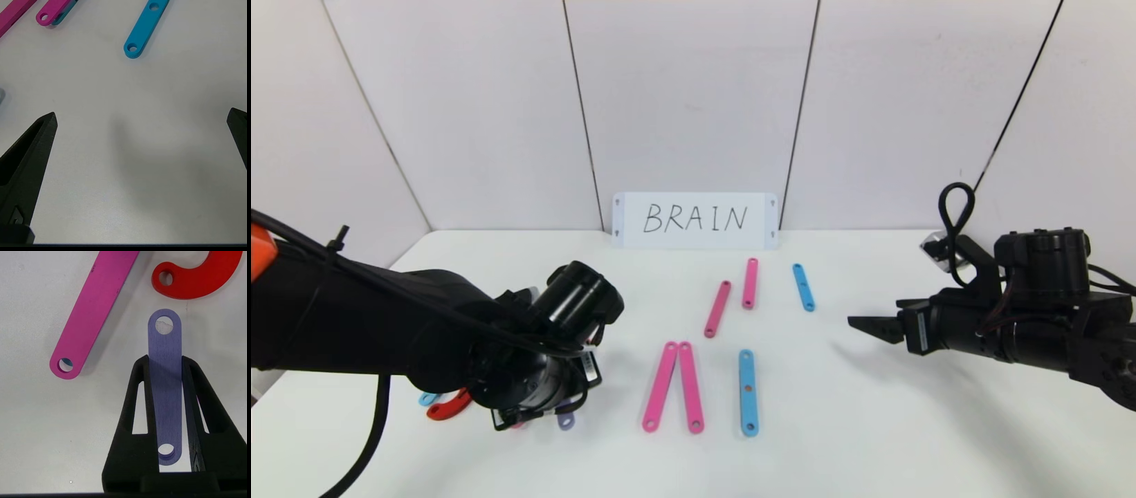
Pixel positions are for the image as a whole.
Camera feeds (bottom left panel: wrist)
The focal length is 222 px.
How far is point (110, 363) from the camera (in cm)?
15.2
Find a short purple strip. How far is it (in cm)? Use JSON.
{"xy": [164, 388], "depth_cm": 12.7}
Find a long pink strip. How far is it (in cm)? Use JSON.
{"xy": [94, 309], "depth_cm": 13.4}
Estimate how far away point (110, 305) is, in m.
0.134
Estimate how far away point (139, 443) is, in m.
0.076
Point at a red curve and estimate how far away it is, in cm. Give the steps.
Position in the image: (198, 279)
Endpoints: (153, 286), (237, 266)
Span in pixels = sqrt((237 - 153)**2 + (286 - 266)**2) = 86 px
True span ~ 5.4 cm
Distance from the camera = focal length * true span / span in pixels = 222 * 5.4 / 86 = 13.9 cm
